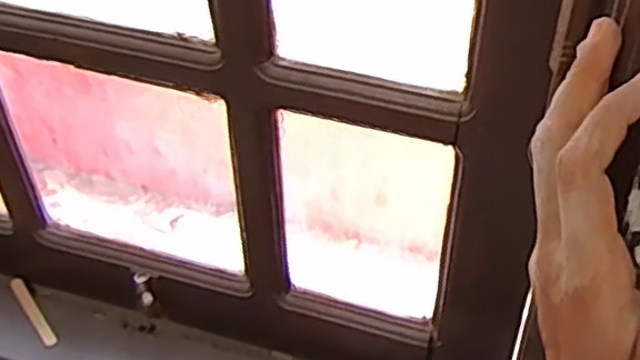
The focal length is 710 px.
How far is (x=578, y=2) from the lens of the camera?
290 millimetres

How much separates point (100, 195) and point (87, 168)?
3.99 inches

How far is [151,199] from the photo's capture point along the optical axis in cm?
250.0

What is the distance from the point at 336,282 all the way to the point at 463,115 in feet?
5.811

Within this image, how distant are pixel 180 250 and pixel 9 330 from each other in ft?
5.566

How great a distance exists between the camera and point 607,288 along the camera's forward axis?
9.50 inches

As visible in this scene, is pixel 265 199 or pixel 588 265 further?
pixel 265 199

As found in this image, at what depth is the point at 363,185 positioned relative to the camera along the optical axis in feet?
6.890

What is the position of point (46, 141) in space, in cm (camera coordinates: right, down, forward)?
(-87.8, -12.5, 237.5)

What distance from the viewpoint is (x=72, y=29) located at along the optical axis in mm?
476

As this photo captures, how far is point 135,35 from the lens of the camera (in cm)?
47.0

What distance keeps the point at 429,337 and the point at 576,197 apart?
1.124ft

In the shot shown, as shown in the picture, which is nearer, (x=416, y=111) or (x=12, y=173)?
(x=416, y=111)

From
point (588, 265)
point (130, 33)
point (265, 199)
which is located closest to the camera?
point (588, 265)

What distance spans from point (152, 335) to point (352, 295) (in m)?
1.554

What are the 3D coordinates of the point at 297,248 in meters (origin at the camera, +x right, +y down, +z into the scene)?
(-0.064, 0.196, 2.060)

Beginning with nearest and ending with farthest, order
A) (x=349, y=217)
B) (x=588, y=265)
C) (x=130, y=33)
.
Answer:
(x=588, y=265) → (x=130, y=33) → (x=349, y=217)

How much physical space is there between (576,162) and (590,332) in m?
0.062

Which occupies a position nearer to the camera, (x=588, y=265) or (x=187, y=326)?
(x=588, y=265)

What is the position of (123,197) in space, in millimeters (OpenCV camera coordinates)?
(-678, 59, 2544)

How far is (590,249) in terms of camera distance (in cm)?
24.0

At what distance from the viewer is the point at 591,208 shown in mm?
236

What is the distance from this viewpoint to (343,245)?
7.029 feet
